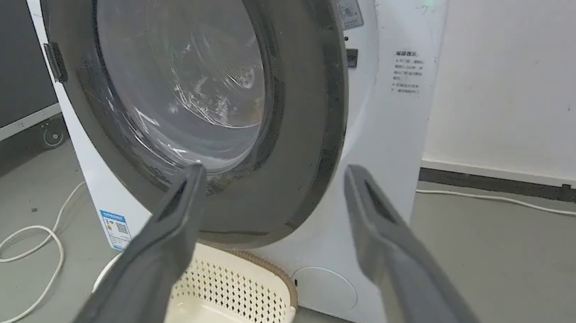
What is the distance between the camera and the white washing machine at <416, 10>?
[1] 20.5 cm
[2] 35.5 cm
2
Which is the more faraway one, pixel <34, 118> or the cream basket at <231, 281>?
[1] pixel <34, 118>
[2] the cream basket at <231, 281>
1
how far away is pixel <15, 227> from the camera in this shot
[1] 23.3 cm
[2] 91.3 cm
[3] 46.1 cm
2
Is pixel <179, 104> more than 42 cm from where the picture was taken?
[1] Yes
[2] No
1
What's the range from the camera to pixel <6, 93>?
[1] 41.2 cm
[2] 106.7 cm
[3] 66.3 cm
2
